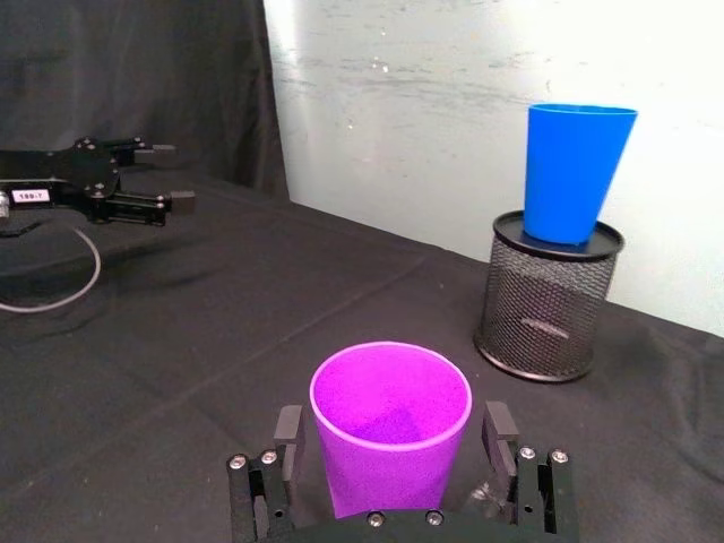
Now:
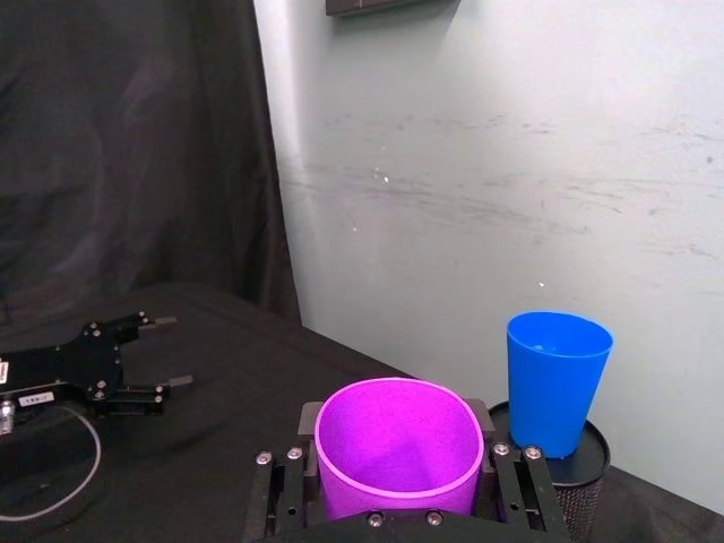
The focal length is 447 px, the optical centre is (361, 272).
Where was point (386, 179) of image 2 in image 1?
[385, 68]
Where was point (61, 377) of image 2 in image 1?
[56, 175]
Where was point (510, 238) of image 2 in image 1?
[512, 123]
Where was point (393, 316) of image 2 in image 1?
[387, 218]
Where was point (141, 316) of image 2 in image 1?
[138, 141]
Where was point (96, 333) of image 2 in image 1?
[91, 146]
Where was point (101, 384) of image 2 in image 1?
[99, 185]
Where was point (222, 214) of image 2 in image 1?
[213, 101]
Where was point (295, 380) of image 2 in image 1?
[294, 241]
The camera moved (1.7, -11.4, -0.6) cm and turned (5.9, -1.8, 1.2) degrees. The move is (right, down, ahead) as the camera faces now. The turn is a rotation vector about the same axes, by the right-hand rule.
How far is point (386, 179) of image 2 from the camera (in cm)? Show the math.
Same point in image 1: (385, 68)
Lens distortion: small
With the camera's turn undone = (385, 68) rotated by (-5.9, 1.8, -1.2) degrees = (394, 120)
Disparity in y = 120 − 179 = -59 px
Pixels from centre = 120 − 272 = -152 px
Depth = (focal length × move down − pixels from centre × move ahead) / disparity = (447 × (-11.4) − (-152) × (-0.6)) / (-59) = (-5095.8 − 91.2) / (-59) = -5187 / (-59) = 87.9 cm
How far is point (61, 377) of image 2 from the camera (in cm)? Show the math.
Same point in image 1: (56, 175)
Lens distortion: small
With the camera's turn undone = (56, 175) rotated by (-5.9, 1.8, -1.2) degrees = (79, 230)
Disparity in y = 230 − 377 = -147 px
Pixels from centre = 230 − 272 = -42 px
Depth = (focal length × move down − pixels from centre × move ahead) / disparity = (447 × (-11.4) − (-42) × (-0.6)) / (-147) = (-5095.8 − 25.2) / (-147) = -5121 / (-147) = 34.8 cm
